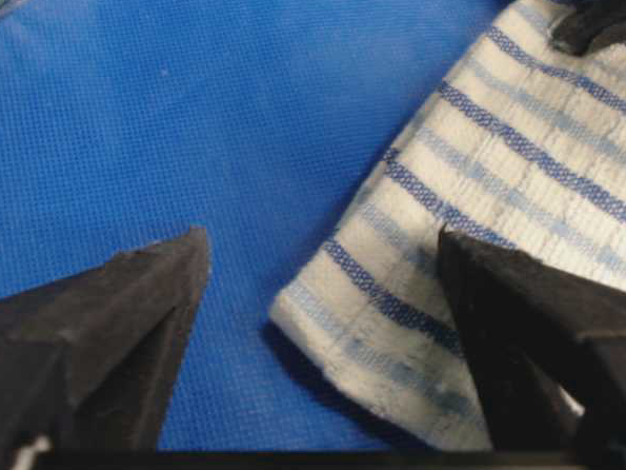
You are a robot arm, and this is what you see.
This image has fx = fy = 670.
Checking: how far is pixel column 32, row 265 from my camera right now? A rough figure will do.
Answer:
Approximately 15 cm.
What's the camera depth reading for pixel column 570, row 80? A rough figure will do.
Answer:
Approximately 18 cm.
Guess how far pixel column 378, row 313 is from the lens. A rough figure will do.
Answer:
Approximately 15 cm.
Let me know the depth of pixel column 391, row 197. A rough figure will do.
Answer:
Approximately 16 cm.
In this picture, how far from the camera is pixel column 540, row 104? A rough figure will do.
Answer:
Approximately 17 cm.
